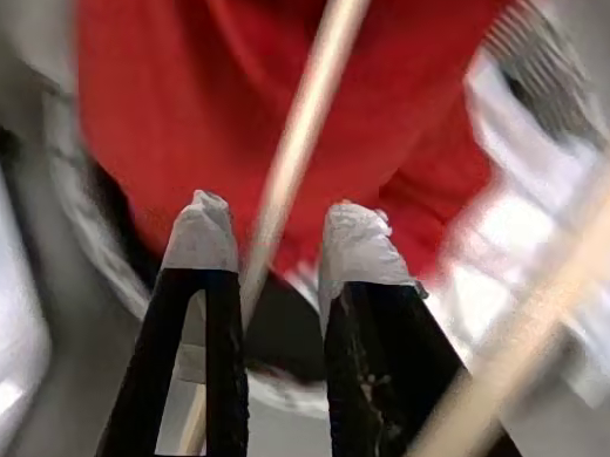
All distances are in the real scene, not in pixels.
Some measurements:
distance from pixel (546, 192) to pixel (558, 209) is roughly 0.013m
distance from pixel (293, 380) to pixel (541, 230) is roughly 0.176m
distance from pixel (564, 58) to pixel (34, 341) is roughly 0.423m
